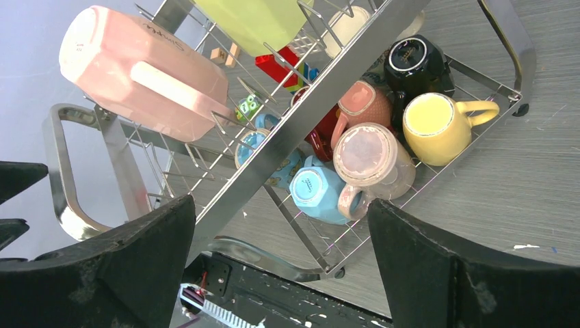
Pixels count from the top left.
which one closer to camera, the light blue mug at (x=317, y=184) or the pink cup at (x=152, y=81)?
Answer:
The pink cup.
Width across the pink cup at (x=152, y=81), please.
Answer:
Approximately 7.7 cm.
